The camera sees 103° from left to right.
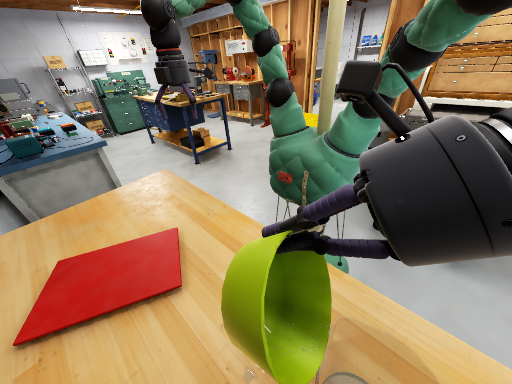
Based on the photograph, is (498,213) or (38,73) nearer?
(498,213)

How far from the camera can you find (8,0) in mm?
3089

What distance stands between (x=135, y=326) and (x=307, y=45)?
14.618 ft

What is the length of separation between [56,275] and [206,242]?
35.5 centimetres

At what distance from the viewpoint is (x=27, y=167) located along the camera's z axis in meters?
1.30

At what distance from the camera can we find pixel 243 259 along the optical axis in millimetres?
171

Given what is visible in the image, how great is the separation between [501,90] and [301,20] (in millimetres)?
3550

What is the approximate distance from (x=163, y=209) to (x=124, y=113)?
204.49 inches

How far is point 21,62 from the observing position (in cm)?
374.1

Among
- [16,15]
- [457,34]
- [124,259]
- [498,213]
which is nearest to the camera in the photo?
[498,213]

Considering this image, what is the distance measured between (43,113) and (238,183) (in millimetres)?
2850

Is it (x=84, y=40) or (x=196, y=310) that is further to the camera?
(x=84, y=40)

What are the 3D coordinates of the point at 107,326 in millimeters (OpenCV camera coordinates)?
(-290, 262, 395)

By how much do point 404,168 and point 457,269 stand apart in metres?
1.98

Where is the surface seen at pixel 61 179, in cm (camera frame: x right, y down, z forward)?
(-143.9, -9.2, 149.9)

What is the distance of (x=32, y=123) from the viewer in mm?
2092

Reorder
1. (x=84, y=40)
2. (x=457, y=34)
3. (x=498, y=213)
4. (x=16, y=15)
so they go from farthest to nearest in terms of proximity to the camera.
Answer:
(x=84, y=40) → (x=16, y=15) → (x=457, y=34) → (x=498, y=213)

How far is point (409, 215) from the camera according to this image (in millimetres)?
104

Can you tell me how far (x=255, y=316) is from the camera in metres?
0.13

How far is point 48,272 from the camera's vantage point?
0.51 m

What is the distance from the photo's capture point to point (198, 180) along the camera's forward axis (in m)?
2.76

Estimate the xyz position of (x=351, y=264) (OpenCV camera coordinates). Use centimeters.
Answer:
(72.2, 54.8, 153.2)

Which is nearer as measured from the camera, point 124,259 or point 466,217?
point 466,217
